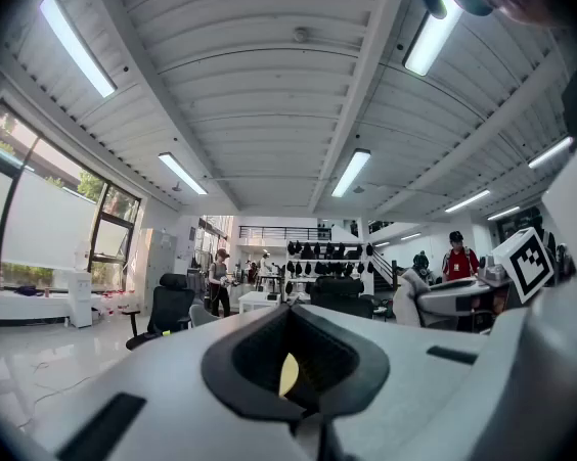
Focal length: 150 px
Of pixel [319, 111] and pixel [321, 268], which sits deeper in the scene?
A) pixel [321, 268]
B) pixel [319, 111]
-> A
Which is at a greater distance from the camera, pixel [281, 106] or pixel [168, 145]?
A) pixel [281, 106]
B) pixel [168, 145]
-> B
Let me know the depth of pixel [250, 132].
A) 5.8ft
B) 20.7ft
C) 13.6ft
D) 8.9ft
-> A
